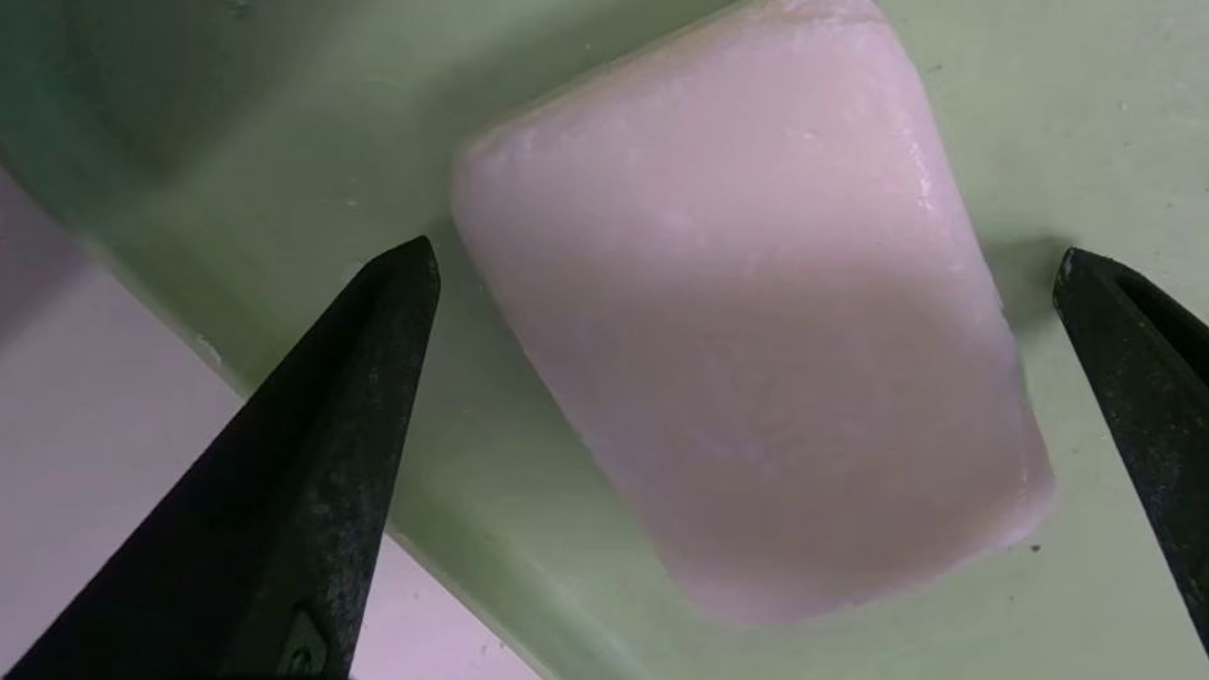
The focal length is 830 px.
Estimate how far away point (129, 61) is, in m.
0.120
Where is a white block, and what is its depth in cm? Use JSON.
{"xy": [753, 308], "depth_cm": 10.2}
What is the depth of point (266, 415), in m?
0.086
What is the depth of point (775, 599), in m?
0.126
